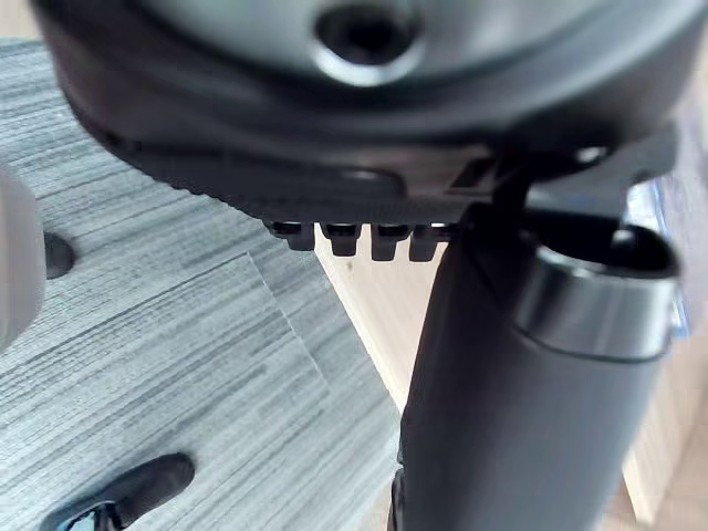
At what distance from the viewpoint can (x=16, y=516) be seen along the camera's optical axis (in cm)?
40.7

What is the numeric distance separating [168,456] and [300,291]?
32.5 centimetres

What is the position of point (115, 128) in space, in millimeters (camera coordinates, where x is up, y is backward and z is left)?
(24, -51, 39)

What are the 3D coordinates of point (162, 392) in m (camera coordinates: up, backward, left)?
(-0.166, -0.500, 0.310)

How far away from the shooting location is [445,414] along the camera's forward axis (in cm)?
6.1

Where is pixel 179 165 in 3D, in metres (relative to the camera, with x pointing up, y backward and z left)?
(0.020, -0.058, 0.033)

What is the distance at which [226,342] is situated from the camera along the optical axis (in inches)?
21.60

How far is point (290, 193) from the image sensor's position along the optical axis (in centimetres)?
6.5

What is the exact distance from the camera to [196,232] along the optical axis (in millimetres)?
526

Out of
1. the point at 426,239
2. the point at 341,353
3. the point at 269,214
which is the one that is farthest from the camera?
the point at 341,353

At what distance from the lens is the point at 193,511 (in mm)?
522

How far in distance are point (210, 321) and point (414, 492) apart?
534 mm

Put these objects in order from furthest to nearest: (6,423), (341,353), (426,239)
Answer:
(341,353), (6,423), (426,239)

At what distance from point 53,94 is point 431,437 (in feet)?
2.092

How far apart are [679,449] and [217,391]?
0.630 m

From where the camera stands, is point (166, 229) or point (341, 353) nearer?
point (166, 229)

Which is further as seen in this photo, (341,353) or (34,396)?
(341,353)

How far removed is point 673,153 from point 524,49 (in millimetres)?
30

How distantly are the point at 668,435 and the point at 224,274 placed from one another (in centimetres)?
62.3

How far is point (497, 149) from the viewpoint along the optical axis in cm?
5.1

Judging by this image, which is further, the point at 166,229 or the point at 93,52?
the point at 166,229

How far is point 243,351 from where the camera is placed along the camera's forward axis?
56.3 cm

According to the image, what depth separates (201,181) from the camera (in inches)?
2.44
